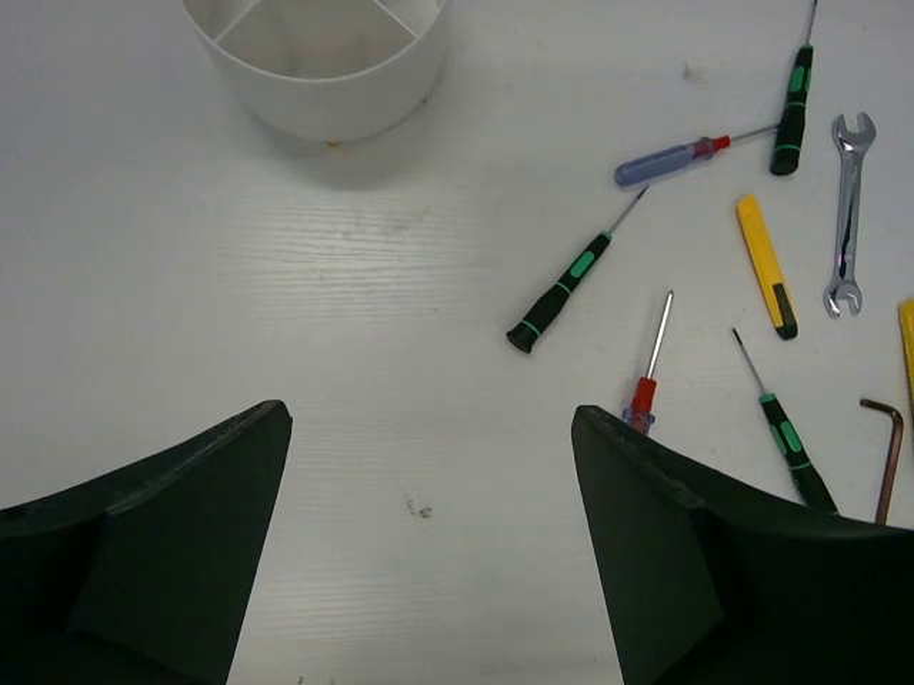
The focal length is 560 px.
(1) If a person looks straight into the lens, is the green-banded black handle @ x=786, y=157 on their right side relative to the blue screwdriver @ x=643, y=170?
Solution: No.
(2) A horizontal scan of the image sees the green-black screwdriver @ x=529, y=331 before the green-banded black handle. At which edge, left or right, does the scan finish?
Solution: Right.
